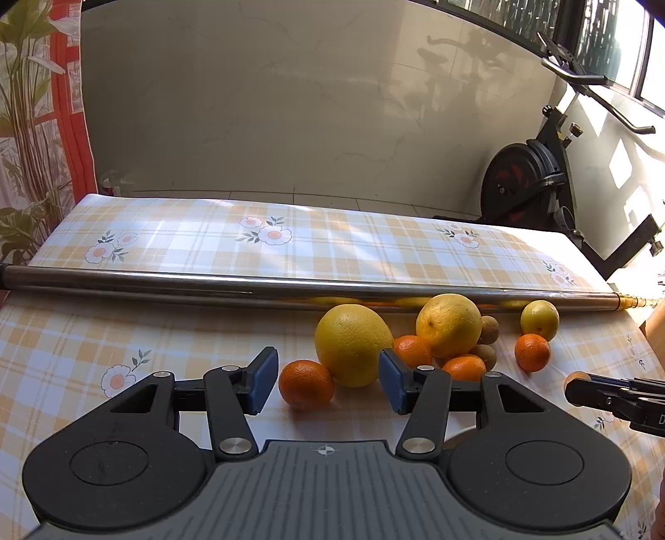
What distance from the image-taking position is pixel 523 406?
2.86 inches

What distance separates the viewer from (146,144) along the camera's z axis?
3.766ft

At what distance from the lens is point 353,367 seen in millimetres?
201

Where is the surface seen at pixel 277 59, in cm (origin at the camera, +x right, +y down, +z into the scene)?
(-19.7, -87.9, 99.5)

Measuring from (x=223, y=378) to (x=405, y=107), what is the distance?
1379 millimetres

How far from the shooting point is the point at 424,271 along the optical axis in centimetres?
34.9

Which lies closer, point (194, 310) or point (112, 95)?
point (194, 310)

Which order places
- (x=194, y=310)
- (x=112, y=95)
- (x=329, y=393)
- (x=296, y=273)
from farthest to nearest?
(x=112, y=95)
(x=296, y=273)
(x=194, y=310)
(x=329, y=393)

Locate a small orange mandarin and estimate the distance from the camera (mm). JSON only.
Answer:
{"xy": [306, 384], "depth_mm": 192}

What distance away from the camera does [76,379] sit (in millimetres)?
182

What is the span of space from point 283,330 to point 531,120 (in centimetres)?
167.5

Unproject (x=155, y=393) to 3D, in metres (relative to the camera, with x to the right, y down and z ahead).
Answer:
(-0.051, 0.034, 0.078)

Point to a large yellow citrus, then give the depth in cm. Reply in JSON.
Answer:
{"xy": [353, 345], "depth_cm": 20.1}

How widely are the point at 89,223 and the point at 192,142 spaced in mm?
1048

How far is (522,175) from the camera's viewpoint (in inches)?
40.81

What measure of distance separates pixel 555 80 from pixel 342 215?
63.28 inches

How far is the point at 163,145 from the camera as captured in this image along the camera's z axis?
1.167 metres

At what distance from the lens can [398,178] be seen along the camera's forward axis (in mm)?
1400
